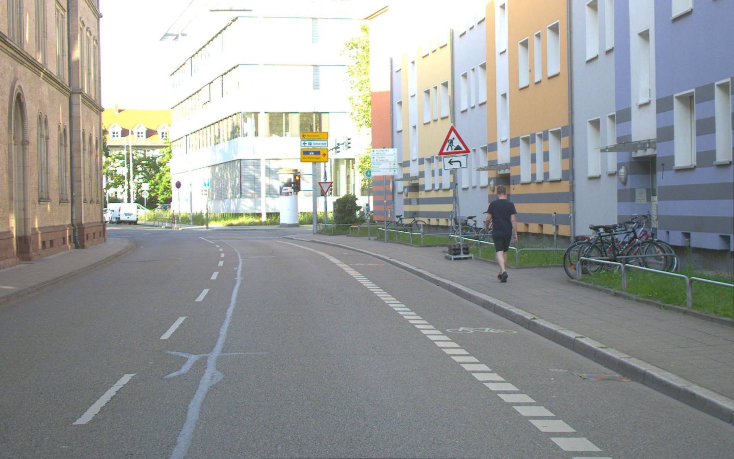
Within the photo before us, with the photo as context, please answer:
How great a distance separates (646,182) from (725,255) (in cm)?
500

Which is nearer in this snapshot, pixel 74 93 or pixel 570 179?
pixel 570 179

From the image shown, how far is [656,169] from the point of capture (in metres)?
27.4

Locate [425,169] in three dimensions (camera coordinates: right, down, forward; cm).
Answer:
(265, -240, 5703)

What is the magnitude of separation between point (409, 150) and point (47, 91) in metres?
23.4

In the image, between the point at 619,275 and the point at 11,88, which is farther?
the point at 11,88

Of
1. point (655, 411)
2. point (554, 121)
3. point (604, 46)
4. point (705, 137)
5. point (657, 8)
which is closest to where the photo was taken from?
point (655, 411)

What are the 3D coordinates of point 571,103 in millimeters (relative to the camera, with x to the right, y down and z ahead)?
(5403, -3145, 34137)

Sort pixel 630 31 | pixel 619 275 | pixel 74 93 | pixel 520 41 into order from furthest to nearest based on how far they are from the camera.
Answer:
pixel 74 93, pixel 520 41, pixel 630 31, pixel 619 275

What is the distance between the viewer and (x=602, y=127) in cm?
3127

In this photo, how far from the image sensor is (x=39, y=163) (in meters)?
37.8

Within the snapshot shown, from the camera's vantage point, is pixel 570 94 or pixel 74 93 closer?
pixel 570 94

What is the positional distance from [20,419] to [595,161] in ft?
76.8

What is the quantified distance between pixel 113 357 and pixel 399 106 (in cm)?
5920

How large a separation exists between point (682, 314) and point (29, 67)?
24.8m

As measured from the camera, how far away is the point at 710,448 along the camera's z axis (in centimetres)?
873

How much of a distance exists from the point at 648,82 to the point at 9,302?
1350 cm

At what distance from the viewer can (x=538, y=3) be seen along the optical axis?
37.6 m

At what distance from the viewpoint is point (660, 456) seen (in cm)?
841

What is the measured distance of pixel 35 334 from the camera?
55.2ft

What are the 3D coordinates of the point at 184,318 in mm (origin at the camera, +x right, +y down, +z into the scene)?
(-2494, 1290, 18159)

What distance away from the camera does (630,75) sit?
2830 centimetres

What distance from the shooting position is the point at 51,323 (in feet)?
60.3
